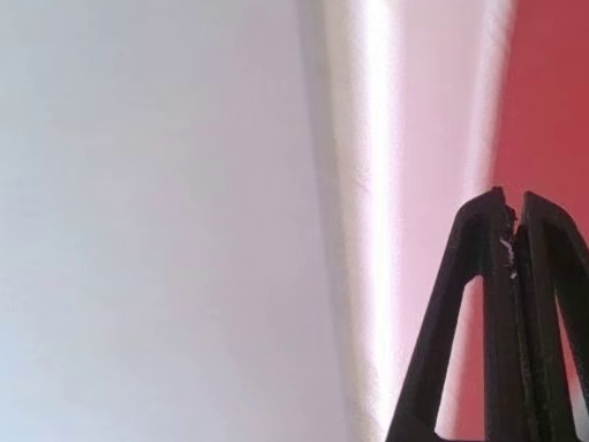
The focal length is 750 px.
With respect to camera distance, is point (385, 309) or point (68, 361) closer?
point (68, 361)

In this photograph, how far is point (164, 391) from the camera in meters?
0.633

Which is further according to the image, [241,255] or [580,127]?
[241,255]

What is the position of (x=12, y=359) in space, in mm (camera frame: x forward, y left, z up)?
(524, 178, -90)

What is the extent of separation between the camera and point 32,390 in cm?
55.3

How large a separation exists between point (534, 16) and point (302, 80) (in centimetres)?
15.5

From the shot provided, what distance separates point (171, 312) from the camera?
57.3cm

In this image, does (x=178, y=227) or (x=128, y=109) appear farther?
(x=178, y=227)

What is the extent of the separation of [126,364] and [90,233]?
137 mm

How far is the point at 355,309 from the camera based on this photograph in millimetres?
709

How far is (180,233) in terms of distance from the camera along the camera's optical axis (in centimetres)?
52.9

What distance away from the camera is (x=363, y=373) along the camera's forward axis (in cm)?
79.9

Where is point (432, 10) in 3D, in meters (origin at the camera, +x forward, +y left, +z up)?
(0.466, -0.087, 0.132)

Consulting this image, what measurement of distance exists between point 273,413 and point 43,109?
422 mm

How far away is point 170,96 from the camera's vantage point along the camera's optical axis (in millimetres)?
456

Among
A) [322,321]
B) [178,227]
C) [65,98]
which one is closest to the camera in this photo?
[65,98]

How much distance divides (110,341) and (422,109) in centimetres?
27.4

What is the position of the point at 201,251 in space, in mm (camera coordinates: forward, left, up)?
(549, 63, -21)

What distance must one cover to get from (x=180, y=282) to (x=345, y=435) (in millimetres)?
403

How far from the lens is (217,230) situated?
21.41 inches

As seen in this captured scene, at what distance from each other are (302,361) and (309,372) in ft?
0.086

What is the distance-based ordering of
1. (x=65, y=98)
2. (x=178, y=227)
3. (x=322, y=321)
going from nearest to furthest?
(x=65, y=98), (x=178, y=227), (x=322, y=321)

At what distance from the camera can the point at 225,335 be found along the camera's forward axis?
62.7 cm
